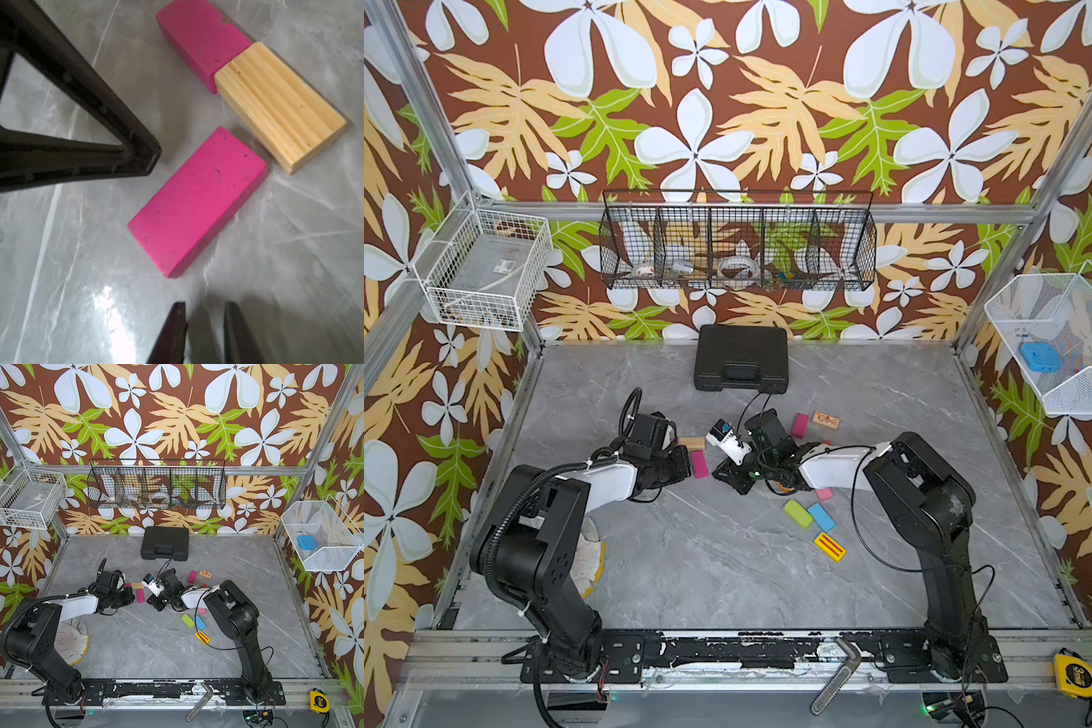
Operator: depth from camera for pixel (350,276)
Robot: 3.5 inches
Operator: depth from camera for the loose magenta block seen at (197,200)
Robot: 4.0 inches
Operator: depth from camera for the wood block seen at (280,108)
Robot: 4.1 inches
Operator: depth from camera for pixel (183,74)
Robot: 5.7 inches
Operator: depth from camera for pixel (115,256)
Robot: 4.8 inches
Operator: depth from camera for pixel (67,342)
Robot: 4.6 inches
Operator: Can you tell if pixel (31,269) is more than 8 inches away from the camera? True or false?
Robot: False
